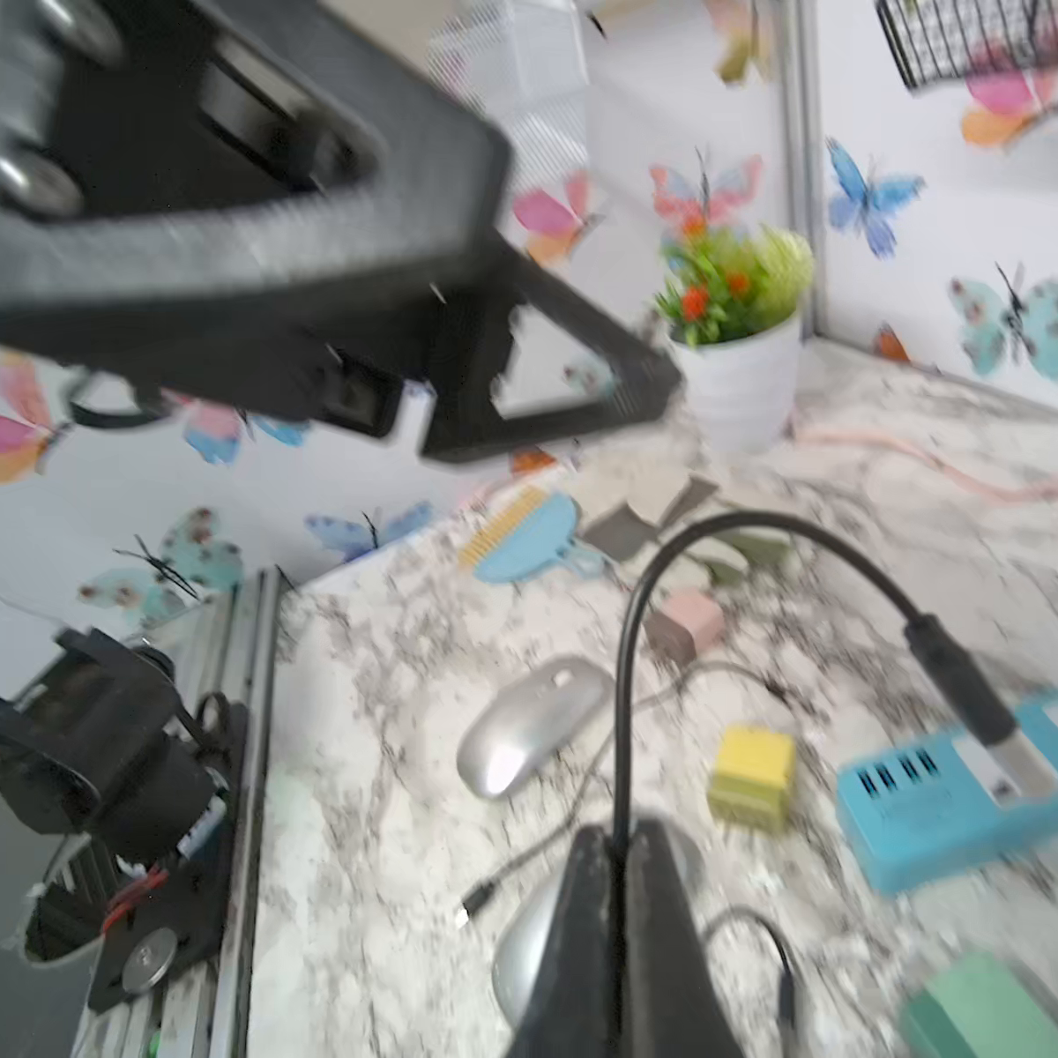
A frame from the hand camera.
the silver mouse at pixel 542,711 aperture needed = 2.2 inches
distance between the silver mouse at pixel 542,711 and the blue power strip at pixel 936,813 = 8.9 inches
the blue power strip at pixel 936,813 camera depth = 10.8 inches
camera depth of the silver mouse at pixel 542,711 = 15.4 inches
